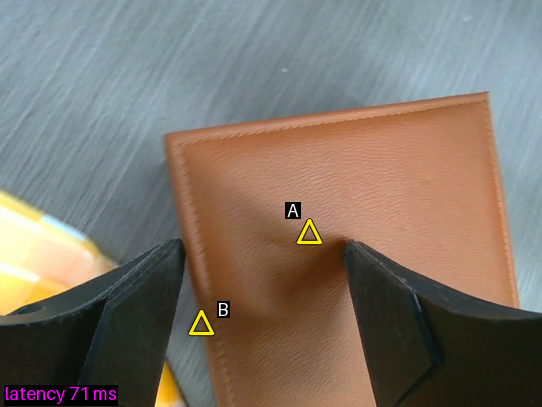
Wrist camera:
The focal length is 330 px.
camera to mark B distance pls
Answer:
0.14m.
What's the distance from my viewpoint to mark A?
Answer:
0.15m.
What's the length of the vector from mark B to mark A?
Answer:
0.06m.
